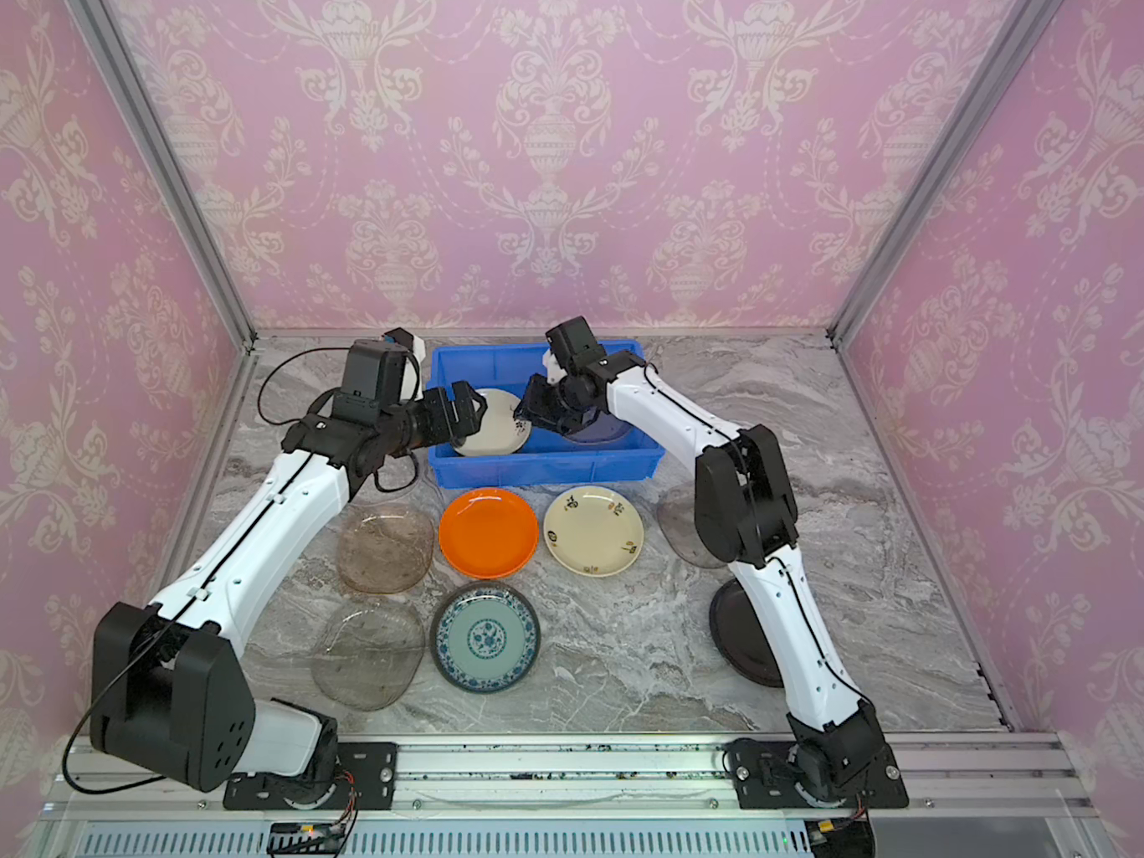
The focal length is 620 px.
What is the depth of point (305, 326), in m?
1.271
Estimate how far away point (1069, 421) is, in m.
0.771
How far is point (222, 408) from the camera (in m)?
1.188
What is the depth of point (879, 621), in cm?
87.1
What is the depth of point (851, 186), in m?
1.020
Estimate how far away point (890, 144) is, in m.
0.966
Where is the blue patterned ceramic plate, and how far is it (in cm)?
(485, 638), 85.8 cm
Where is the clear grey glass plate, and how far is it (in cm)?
(363, 655), 84.8 cm
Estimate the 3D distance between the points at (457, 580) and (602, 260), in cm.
61.5
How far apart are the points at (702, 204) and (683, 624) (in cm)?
67.0
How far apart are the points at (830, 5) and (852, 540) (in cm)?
75.5
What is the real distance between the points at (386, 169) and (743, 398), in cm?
74.1
